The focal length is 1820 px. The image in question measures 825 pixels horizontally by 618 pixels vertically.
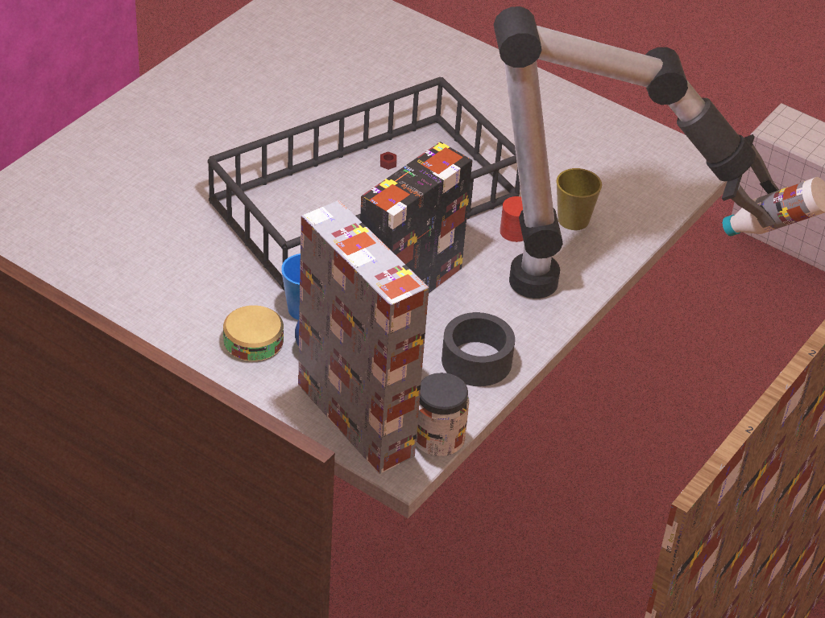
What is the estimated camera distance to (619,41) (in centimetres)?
438.6

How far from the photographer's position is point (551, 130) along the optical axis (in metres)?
2.975

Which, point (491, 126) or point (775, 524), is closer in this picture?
point (775, 524)

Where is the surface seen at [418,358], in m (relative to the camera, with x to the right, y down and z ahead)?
(0.008, 0.063, 2.307)

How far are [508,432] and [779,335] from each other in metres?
0.631

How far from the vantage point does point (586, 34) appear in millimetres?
4401

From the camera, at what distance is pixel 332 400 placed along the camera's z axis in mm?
2450

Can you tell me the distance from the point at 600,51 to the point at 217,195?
0.674 metres

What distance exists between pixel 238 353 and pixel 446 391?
32.8cm

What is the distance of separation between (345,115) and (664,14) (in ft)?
6.052

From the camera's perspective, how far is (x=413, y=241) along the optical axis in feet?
8.395

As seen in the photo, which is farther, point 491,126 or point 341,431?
point 491,126

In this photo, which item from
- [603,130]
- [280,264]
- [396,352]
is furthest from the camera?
[603,130]

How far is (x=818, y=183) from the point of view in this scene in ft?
8.521

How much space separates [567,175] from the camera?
9.148 feet

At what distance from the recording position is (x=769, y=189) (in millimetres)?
2659

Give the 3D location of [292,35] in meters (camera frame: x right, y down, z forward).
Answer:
(-0.207, -0.472, 3.129)
